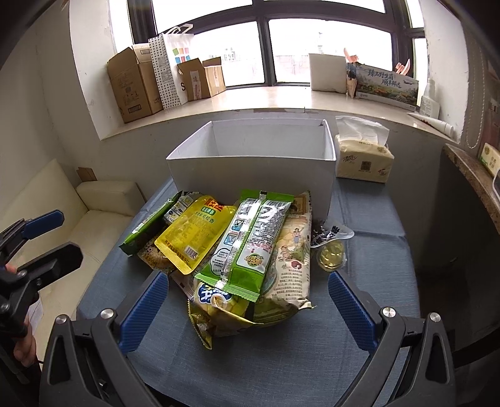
Query: in camera coordinates (x right, y up, z backward), what is the position of the yellow pouch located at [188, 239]? use cm.
Result: (-8.2, -3.2, -26.2)
